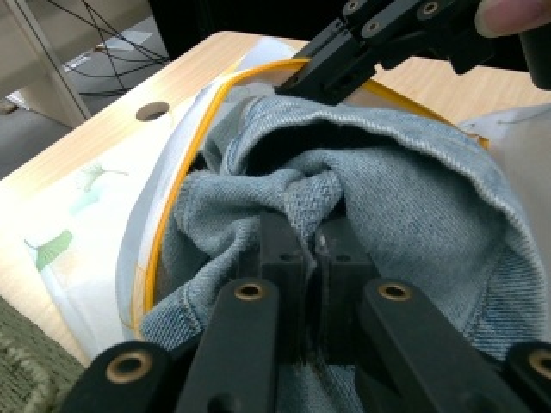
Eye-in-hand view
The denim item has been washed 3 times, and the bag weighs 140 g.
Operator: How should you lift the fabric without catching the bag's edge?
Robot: Grip firmly and lift slowly, straight up.
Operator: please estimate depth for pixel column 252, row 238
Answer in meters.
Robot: The distance between the lens and pixel column 252, row 238 is 0.096 m.
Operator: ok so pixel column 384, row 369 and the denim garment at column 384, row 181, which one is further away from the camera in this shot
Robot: As for pixel column 384, row 369 and the denim garment at column 384, row 181, the farther away is the denim garment at column 384, row 181.
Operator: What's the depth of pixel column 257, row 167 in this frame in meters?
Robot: Measured from the camera, pixel column 257, row 167 is 0.128 m away.
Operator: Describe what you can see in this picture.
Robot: Black gripper jaws are pinching a bundle of light blue denim in an open pale bag with yellow-orange edging on a wooden table, with another black gripper and part of a person's finger at the top.
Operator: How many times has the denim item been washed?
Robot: The denim item has been washed 3 times.
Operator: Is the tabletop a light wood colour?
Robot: Yes, the tabletop is a light wood colour.
